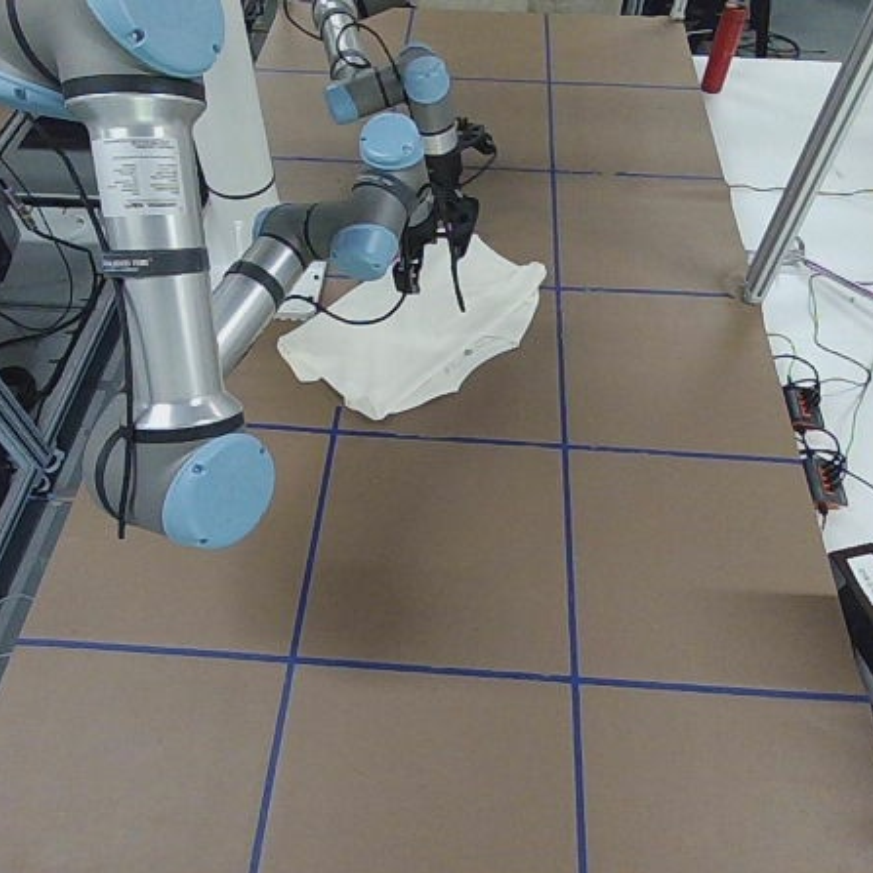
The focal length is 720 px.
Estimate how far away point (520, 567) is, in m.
1.103
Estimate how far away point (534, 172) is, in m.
1.693
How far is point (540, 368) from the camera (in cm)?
134.2
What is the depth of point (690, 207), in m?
1.621
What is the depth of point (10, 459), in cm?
203.7
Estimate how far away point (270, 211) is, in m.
0.961
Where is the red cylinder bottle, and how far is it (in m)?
(717, 67), 2.050 m
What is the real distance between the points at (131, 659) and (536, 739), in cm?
57.2
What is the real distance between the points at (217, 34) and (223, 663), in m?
0.776
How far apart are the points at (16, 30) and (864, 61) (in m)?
1.093
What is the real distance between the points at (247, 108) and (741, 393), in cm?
97.8
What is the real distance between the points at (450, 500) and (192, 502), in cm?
57.5
